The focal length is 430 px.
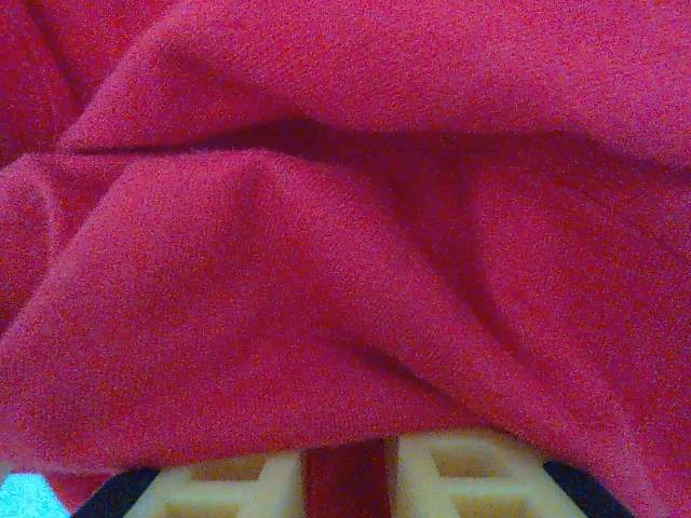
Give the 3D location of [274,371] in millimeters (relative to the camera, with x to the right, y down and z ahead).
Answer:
(-11, 18, 69)

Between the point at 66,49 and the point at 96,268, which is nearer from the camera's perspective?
the point at 96,268

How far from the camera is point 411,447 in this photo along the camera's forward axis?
2.71 inches

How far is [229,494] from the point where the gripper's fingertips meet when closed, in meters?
0.038

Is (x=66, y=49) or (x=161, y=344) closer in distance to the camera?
(x=161, y=344)

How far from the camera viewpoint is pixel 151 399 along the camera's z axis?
0.067 m

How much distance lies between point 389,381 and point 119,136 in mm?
66

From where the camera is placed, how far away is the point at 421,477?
0.199ft

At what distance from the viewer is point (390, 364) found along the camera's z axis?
0.070 metres

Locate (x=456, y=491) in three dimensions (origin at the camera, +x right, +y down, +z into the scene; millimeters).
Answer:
(16, 32, 58)

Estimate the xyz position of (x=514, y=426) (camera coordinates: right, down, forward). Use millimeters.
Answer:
(27, 26, 66)

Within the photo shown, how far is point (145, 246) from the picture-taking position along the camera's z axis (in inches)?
2.39

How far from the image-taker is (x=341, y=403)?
0.218ft

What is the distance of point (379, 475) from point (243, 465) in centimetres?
2.9

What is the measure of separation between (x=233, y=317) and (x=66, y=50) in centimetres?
8.0

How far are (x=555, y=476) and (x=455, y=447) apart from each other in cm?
1.6

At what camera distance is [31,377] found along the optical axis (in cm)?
6.6

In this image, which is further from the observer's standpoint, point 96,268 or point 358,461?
point 358,461

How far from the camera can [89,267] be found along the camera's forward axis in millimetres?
60

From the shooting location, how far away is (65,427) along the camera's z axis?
0.068m

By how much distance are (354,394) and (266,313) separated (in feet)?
0.063

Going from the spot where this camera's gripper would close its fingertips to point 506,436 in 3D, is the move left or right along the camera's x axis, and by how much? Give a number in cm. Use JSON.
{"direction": "right", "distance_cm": 2.7}

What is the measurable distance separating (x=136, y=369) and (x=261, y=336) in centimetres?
2.0

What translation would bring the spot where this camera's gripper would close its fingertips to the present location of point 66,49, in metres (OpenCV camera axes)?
(-0.065, -0.084, 0.005)
